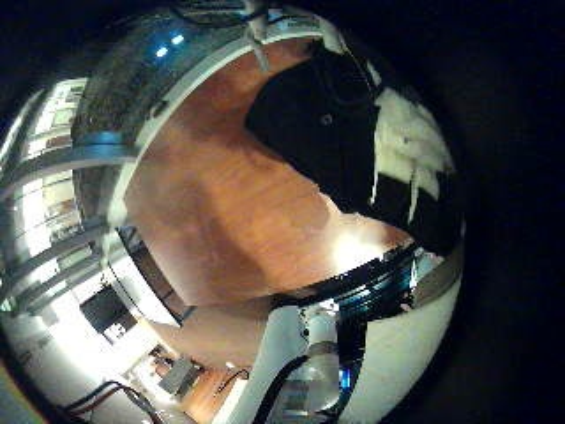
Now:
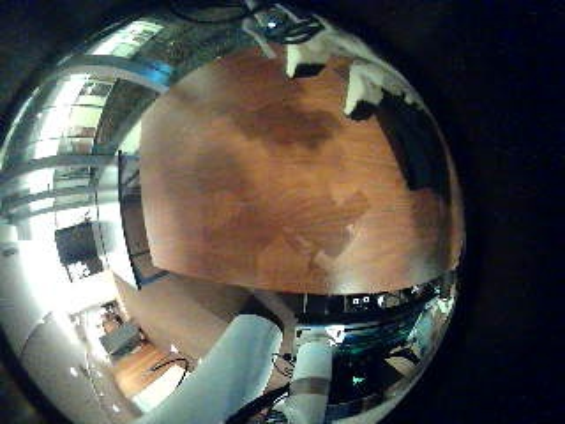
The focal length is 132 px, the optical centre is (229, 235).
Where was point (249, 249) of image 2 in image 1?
[241, 278]
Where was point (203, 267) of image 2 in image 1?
[221, 295]
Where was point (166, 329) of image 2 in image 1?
[217, 351]
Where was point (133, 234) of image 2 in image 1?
[154, 280]
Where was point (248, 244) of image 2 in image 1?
[239, 275]
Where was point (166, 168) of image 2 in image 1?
[168, 242]
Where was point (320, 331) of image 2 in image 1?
[317, 307]
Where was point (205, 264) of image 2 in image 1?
[221, 293]
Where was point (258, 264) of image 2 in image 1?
[250, 283]
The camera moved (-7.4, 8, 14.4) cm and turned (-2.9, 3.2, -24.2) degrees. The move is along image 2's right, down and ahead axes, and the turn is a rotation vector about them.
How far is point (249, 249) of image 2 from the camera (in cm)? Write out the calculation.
Match in image 1: (241, 278)
Lens distortion: small
With the camera's turn undone = (241, 278) rotated by (2.9, -3.2, 24.2) degrees = (217, 271)
Parallax in x = 217 - 249 = -32 px
Pixels from centre = 217 - 229 = -12 px
Depth = (focal length * move right - pixels from centre * move ahead) / parallax = (132 * (-7.4) - (-12) * 14.4) / (-32) = (-976.8 - (-172.8)) / (-32) = -804 / (-32) = 25.1 cm
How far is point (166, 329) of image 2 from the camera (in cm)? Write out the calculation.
Match in image 1: (217, 351)
Lens distortion: too large to triangulate
Depth by eye ≈ 240.1 cm
